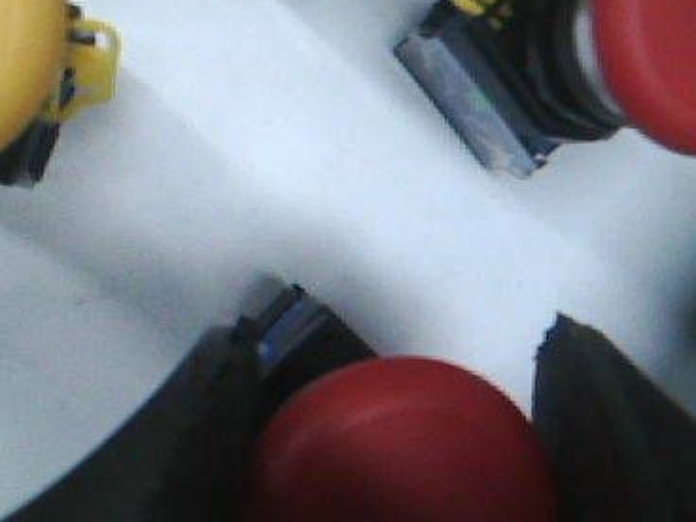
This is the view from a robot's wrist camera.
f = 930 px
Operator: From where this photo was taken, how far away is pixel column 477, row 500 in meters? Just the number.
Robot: 0.105
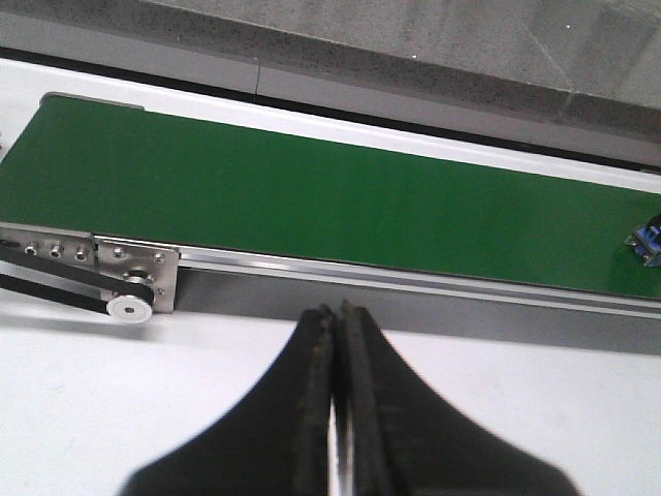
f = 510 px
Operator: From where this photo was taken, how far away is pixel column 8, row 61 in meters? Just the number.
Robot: 0.556
